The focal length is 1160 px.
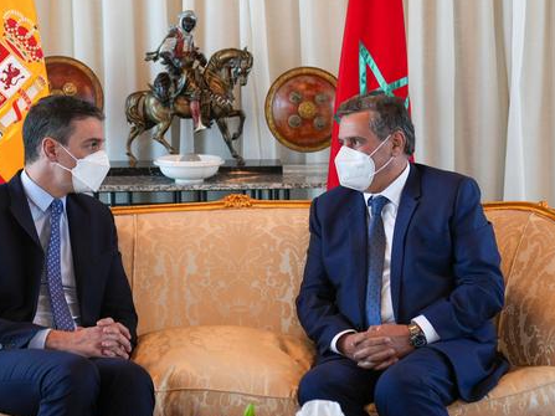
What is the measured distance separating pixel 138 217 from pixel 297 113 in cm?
131

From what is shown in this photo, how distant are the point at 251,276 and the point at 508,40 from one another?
6.78 ft

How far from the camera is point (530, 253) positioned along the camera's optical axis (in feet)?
11.4

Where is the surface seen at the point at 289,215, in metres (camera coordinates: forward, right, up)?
(3.68, 0.04, -0.02)

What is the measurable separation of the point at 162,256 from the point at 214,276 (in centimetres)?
17

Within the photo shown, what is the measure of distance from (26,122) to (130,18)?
1.72 m

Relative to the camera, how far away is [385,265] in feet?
10.9

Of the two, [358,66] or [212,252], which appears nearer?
[212,252]

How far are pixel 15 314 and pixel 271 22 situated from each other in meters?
2.25

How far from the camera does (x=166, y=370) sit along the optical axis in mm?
3133

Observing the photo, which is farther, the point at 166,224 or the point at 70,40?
the point at 70,40

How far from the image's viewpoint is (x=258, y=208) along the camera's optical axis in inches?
146

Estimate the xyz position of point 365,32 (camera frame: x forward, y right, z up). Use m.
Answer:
(4.50, 0.34, 0.68)

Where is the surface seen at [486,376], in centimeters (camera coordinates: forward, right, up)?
(311, 56, -45)

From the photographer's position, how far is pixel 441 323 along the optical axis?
10.3ft

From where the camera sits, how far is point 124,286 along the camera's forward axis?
3362 millimetres

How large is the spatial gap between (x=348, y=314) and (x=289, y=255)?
38cm

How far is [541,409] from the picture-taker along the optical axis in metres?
3.04

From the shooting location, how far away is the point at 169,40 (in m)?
4.58

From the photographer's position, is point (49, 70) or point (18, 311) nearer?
point (18, 311)

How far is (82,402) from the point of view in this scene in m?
2.89
